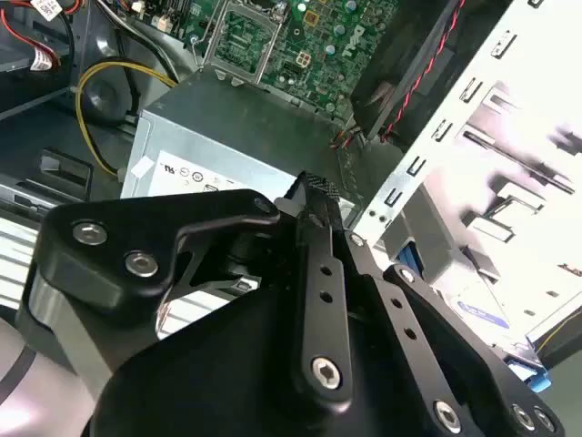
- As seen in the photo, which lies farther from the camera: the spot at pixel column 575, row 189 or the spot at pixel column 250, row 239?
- the spot at pixel column 575, row 189
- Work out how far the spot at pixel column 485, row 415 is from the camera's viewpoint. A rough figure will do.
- 8 centimetres
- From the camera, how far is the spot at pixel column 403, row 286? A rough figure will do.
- 11 centimetres
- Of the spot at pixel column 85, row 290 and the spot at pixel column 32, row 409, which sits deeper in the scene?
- the spot at pixel column 32, row 409
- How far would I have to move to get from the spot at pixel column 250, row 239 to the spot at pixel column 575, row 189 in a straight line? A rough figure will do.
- 38 centimetres
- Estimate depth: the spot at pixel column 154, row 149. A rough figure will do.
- 21 centimetres
